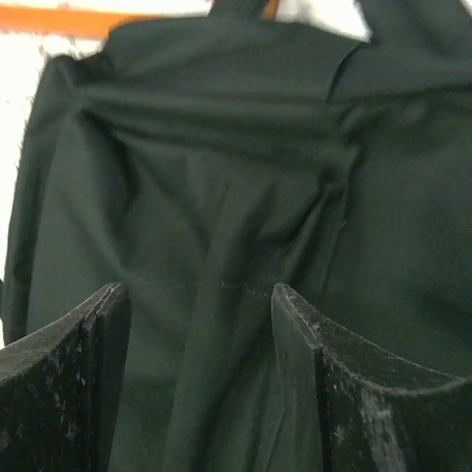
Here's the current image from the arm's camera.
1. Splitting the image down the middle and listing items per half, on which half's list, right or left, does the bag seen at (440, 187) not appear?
Left.
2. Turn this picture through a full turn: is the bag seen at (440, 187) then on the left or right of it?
Right.
